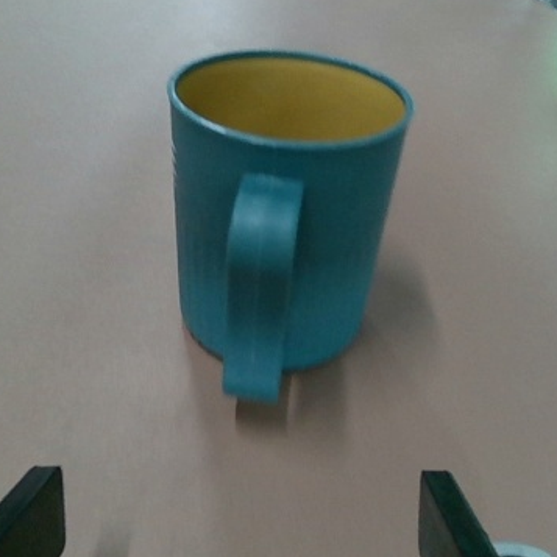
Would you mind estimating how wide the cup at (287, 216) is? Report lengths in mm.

70

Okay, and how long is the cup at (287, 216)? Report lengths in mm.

119

